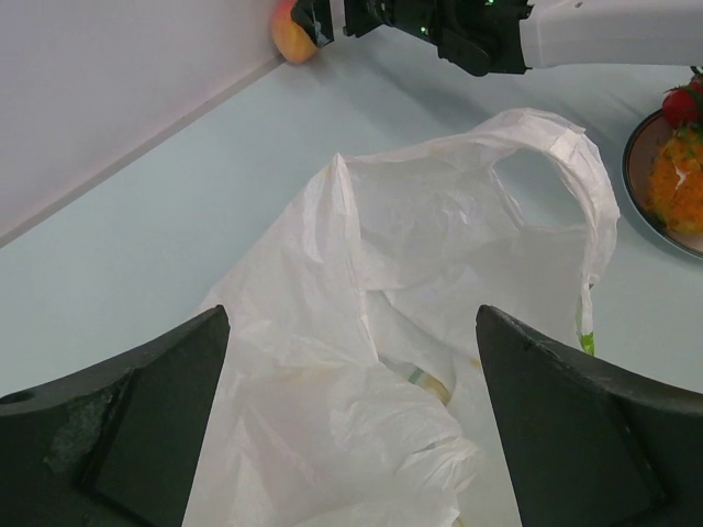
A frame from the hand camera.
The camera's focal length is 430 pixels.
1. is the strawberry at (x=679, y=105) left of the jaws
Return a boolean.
false
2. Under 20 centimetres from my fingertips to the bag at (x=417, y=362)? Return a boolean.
false
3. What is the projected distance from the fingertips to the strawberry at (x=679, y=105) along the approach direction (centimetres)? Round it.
approximately 29 centimetres
